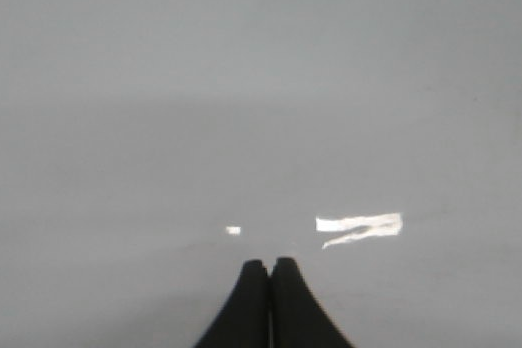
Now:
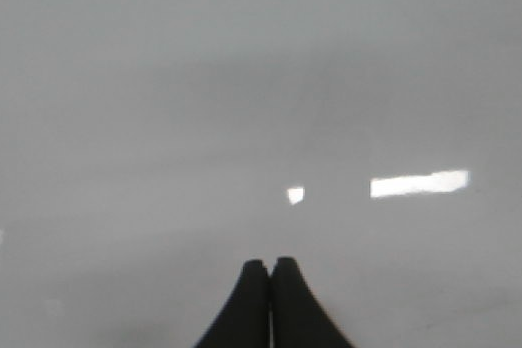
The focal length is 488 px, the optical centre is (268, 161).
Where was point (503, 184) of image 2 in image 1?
[454, 103]
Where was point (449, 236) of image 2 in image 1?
[393, 153]
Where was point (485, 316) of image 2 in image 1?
[421, 242]
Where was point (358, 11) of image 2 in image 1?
out of view
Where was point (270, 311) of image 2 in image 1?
on the gripper
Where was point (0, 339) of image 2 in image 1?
out of view
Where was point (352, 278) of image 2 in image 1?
[286, 189]
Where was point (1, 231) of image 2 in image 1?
out of view
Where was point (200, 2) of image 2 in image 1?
out of view
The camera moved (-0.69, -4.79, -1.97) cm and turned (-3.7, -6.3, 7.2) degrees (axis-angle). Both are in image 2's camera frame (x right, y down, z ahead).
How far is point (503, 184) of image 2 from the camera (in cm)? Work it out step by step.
Same point in image 1: (454, 103)
Lens distortion: small
Corrected for the turn = (454, 103) rotated by (3.7, 6.3, -7.2) degrees = (509, 39)
Disparity in y = 39 − 184 = -145 px
Pixels from centre = 39 − 161 = -122 px
Depth = (focal length × move down − pixels from centre × move ahead) / disparity = (488 × (-4.79) − (-122) × (-1.97)) / (-145) = (-2337.52 − 240.34) / (-145) = -2577.86 / (-145) = 17.8 cm
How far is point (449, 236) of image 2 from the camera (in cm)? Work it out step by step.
Same point in image 1: (393, 153)
Lens distortion: small
Corrected for the turn = (393, 153) rotated by (3.7, 6.3, -7.2) degrees = (449, 101)
Disparity in y = 101 − 236 = -135 px
Pixels from centre = 101 − 161 = -60 px
Depth = (focal length × move down − pixels from centre × move ahead) / disparity = (488 × (-4.79) − (-60) × (-1.97)) / (-135) = (-2337.52 − 118.2) / (-135) = -2455.72 / (-135) = 18.2 cm
